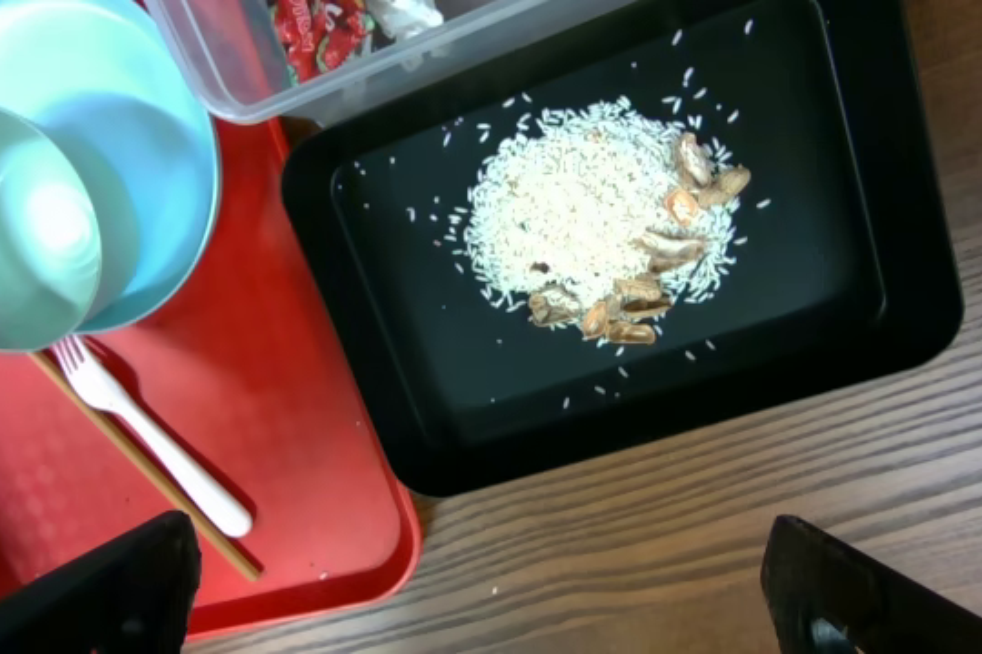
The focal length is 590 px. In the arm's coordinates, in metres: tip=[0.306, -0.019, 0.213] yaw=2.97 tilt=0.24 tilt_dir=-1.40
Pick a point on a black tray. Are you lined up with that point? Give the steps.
Black tray: pixel (886, 273)
Spot straight below the gripper: (517, 310)
Error right in the image ≈ 0.177 m
Error up in the image ≈ 0.023 m
Image right, in the arm's axes = (cos(yaw), sin(yaw)) = (cos(2.97), sin(2.97)) = (-0.985, 0.171)
Image up, in the arm's axes = (-sin(yaw), cos(yaw)) = (-0.171, -0.985)
Move = error right × image right + error up × image up = 0.177 × (-0.985, 0.171) + 0.023 × (-0.171, -0.985) = (-0.178, 0.008) m
Target = tip + move = (0.306, -0.019) + (-0.178, 0.008) = (0.128, -0.011) m
Length of the move = √((-0.178)² + 0.008²) = 0.178 m
Lined up (within 0.02 m)? 0.178 ≥ 0.02, so no
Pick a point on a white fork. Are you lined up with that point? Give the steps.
White fork: pixel (160, 445)
Spot straight below the gripper: (517, 310)
Error right in the image ≈ -0.209 m
Error up in the image ≈ -0.085 m
Image right, in the arm's axes = (cos(yaw), sin(yaw)) = (cos(2.97), sin(2.97)) = (-0.985, 0.171)
Image up, in the arm's axes = (-sin(yaw), cos(yaw)) = (-0.171, -0.985)
Move = error right × image right + error up × image up = -0.209 × (-0.985, 0.171) + (-0.085) × (-0.171, -0.985) = (0.220, 0.048) m
Target = tip + move = (0.306, -0.019) + (0.220, 0.048) = (0.526, 0.029) m
Length of the move = √(0.220² + 0.048²) = 0.225 m
Lined up (within 0.02 m)? 0.225 ≥ 0.02, so no
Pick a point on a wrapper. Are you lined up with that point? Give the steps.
Wrapper: pixel (324, 28)
Spot straight below the gripper: (517, 310)
Error right in the image ≈ -0.085 m
Error up in the image ≈ 0.130 m
Image right, in the arm's axes = (cos(yaw), sin(yaw)) = (cos(2.97), sin(2.97)) = (-0.985, 0.171)
Image up, in the arm's axes = (-sin(yaw), cos(yaw)) = (-0.171, -0.985)
Move = error right × image right + error up × image up = -0.085 × (-0.985, 0.171) + 0.130 × (-0.171, -0.985) = (0.061, -0.143) m
Target = tip + move = (0.306, -0.019) + (0.061, -0.143) = (0.367, -0.162) m
Length of the move = √(0.061² + (-0.143)²) = 0.155 m
Lined up (within 0.02 m)? 0.155 ≥ 0.02, so no
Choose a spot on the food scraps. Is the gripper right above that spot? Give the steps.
Food scraps: pixel (604, 226)
Spot straight below the gripper: (517, 310)
Error right in the image ≈ 0.042 m
Error up in the image ≈ 0.045 m
Image right, in the arm's axes = (cos(yaw), sin(yaw)) = (cos(2.97), sin(2.97)) = (-0.985, 0.171)
Image up, in the arm's axes = (-sin(yaw), cos(yaw)) = (-0.171, -0.985)
Move = error right × image right + error up × image up = 0.042 × (-0.985, 0.171) + 0.045 × (-0.171, -0.985) = (-0.049, -0.037) m
Target = tip + move = (0.306, -0.019) + (-0.049, -0.037) = (0.257, -0.056) m
Length of the move = √((-0.049)² + (-0.037)²) = 0.061 m
Lined up (within 0.02 m)? 0.061 ≥ 0.02, so no
